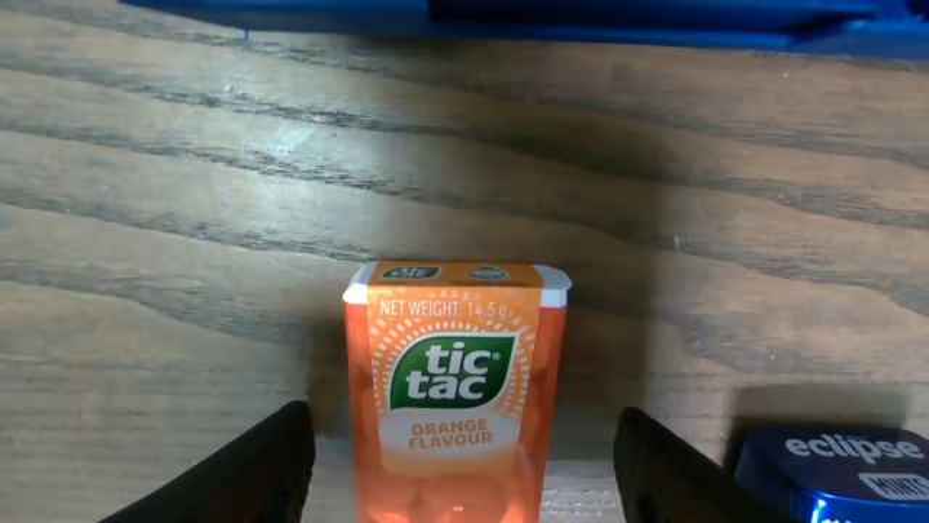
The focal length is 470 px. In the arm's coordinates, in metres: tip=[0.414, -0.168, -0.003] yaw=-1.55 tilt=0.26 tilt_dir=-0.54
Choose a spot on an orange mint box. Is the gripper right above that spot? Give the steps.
Orange mint box: at (453, 392)
Going straight down, the gripper lands at: (455, 437)
Gap right in the picture ~ -0.001 m
Gap up in the picture ~ 0.018 m
Picture right, in the arm's axes = (cos(yaw), sin(yaw)) = (cos(-1.55), sin(-1.55)) = (0.021, -1.000)
Picture up, in the arm's axes = (-sin(yaw), cos(yaw)) = (1.000, 0.021)
Move = gap right * picture right + gap up * picture up = -0.001 * (0.021, -1.000) + 0.018 * (1.000, 0.021) = (0.018, 0.001) m
New position = tip + move = (0.414, -0.168) + (0.018, 0.001) = (0.432, -0.167) m
Length of the move = sqrt(0.018**2 + 0.001**2) = 0.018 m
Lined up (within 0.02 m)? 0.018 < 0.02, so yes
